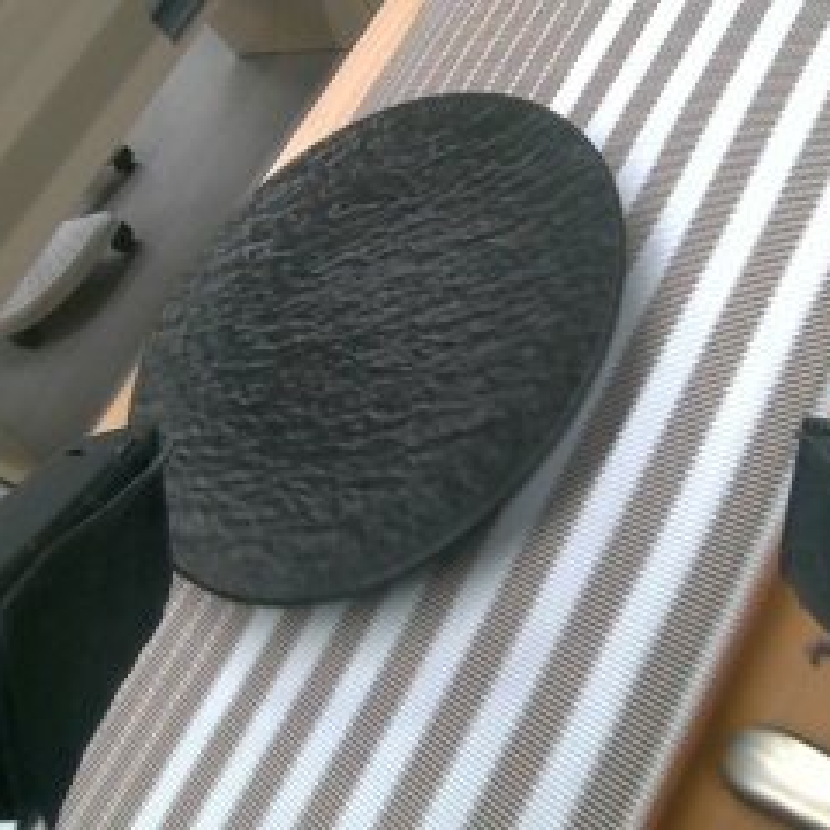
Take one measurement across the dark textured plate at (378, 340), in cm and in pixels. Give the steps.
Physical size ≈ 19.8 cm
Opposite edges: (187, 577), (566, 123)
Size in the image = √((566 − 187)² + (577 − 123)²) = 591 px
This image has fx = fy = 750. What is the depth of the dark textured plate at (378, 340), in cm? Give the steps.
Distance = focal length × physical size ÷ size in the image = 750 × 19.8 ÷ 591 = 25.1 cm
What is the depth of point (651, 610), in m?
0.188
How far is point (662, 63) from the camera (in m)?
0.275
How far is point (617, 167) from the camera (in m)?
0.263
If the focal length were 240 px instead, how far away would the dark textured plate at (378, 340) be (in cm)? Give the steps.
Distance = focal length × physical size ÷ size in the image = 240 × 19.8 ÷ 591 = 8.0 cm
